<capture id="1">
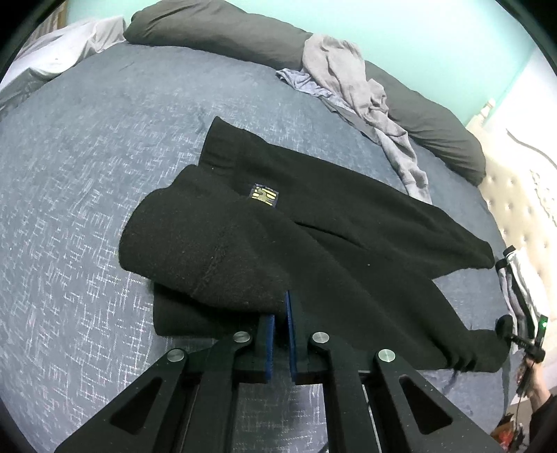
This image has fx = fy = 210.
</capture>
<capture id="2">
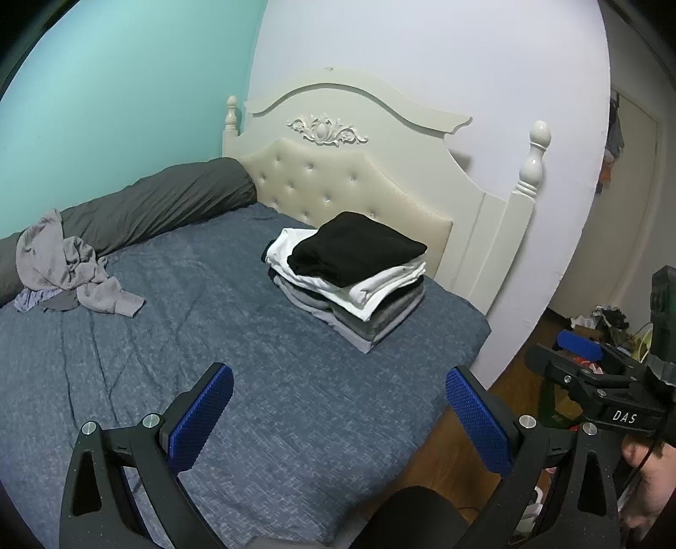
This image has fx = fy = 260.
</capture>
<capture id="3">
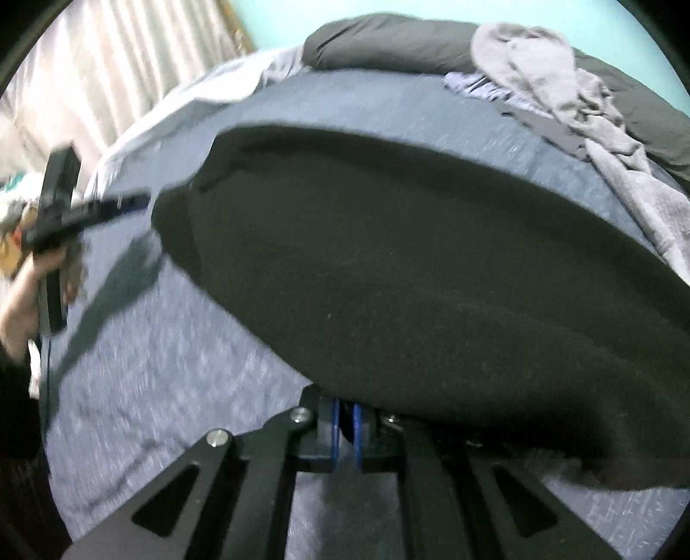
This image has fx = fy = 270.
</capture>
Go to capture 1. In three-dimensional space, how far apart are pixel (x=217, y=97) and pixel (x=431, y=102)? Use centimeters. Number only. 102.2
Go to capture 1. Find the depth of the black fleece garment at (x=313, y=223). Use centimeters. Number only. 20.7
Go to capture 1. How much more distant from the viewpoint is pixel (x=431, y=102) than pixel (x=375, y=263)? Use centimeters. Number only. 47.7
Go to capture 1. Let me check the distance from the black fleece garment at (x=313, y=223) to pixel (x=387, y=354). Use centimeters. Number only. 15.3
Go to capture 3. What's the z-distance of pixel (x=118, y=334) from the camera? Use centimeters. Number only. 21.0
